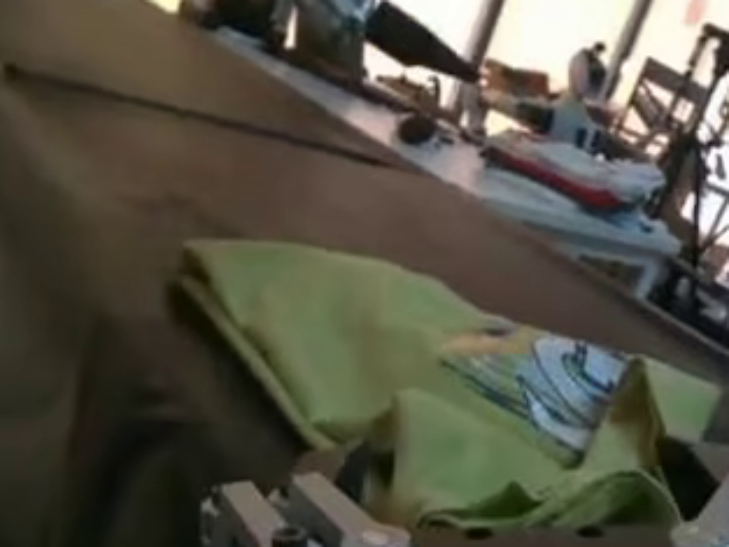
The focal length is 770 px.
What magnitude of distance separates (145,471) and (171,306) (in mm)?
131

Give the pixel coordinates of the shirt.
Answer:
(429, 380)

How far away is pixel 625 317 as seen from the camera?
670 mm

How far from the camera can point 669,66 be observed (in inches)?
205.94

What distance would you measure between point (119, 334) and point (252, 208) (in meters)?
0.282

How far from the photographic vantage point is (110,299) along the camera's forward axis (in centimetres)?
37.2

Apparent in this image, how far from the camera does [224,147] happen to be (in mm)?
755

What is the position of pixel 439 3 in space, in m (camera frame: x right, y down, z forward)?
(0.428, -1.522, 4.303)

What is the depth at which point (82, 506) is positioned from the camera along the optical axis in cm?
25.3

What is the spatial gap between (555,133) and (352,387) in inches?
116.80

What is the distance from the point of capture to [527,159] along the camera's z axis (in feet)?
4.280

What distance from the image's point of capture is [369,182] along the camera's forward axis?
841 millimetres

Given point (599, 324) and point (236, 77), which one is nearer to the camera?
point (599, 324)

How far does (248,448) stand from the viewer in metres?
0.296

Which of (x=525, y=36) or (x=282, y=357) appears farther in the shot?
(x=525, y=36)

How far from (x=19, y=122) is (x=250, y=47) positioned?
1.216 metres

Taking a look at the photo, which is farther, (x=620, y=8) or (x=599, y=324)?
(x=620, y=8)

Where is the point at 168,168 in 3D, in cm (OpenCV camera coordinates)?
(-14.8, -8.1, 62.2)
